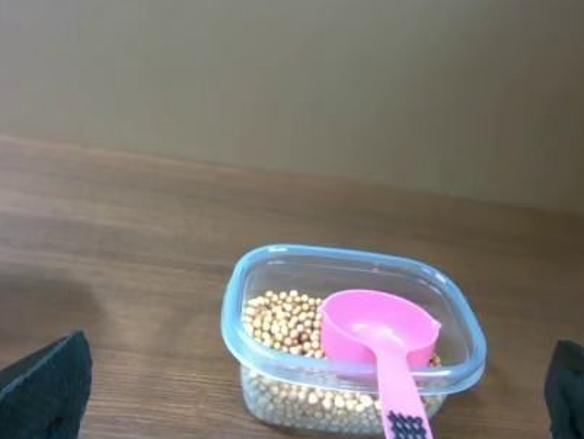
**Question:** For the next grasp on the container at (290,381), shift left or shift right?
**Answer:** left

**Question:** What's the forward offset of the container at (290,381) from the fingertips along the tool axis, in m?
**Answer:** 0.111 m

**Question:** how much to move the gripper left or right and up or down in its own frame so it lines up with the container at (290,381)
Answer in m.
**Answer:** left: 0.016 m, down: 0.123 m

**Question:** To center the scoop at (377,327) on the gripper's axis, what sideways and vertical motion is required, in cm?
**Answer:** right: 3.9 cm, down: 15.0 cm

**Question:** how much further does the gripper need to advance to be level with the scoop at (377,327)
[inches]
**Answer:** 7.2 in

